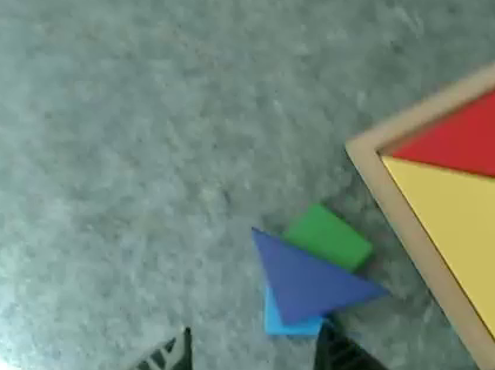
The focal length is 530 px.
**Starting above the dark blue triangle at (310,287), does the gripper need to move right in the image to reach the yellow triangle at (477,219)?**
yes

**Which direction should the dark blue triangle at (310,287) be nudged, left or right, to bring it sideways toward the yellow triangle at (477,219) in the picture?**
right

